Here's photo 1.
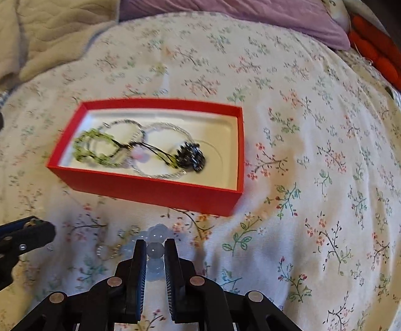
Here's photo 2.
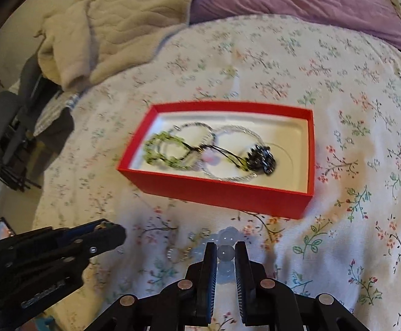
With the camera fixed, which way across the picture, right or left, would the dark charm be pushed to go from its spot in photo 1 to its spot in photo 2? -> Right
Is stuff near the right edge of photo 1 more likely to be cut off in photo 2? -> Yes
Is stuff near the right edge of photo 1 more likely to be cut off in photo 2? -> Yes
